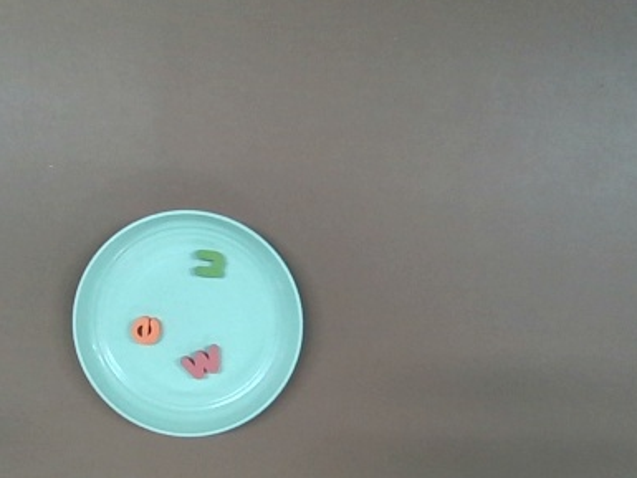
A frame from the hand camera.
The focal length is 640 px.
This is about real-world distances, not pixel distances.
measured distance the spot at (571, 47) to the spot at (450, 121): 11.7 centimeters
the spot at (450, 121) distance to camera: 57.8 centimeters
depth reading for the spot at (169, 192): 55.6 centimeters
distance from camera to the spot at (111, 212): 55.2 centimeters
